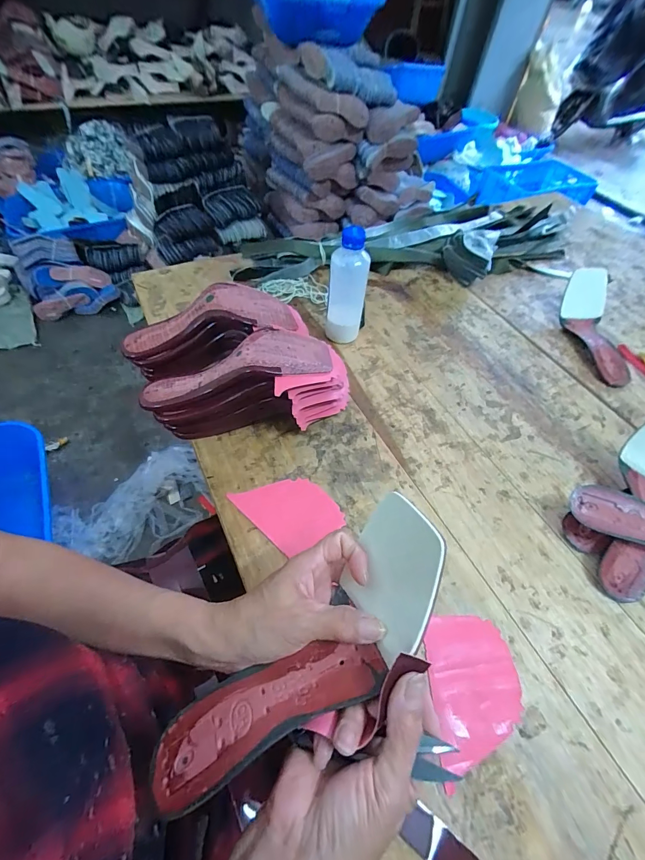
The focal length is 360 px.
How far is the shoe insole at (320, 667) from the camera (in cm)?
24.8
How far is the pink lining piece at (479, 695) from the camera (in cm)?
33.7
